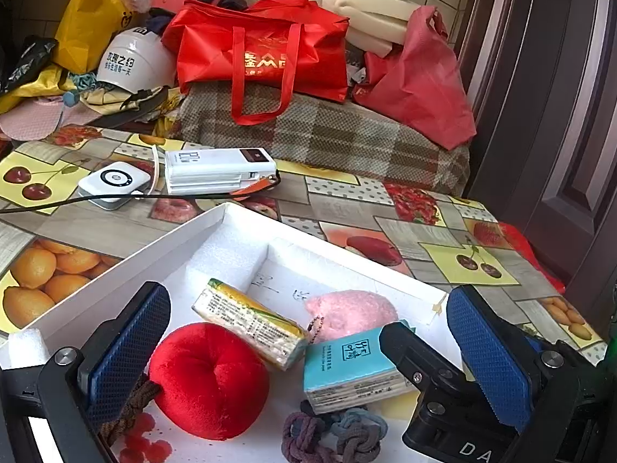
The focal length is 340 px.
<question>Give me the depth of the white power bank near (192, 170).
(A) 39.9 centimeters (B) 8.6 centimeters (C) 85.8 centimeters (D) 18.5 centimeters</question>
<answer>(A)</answer>
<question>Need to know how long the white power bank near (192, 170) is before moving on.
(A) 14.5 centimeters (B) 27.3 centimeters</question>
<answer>(A)</answer>
